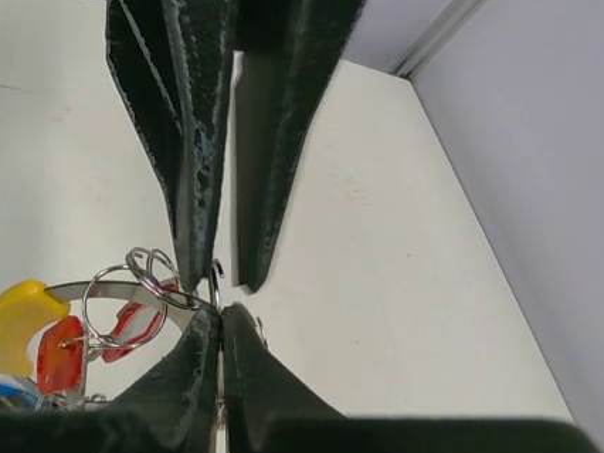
| the red tag near (x=60, y=364) camera depth | 17.7cm |
| est. length of the red tag near (x=60, y=364) | 2.3cm |
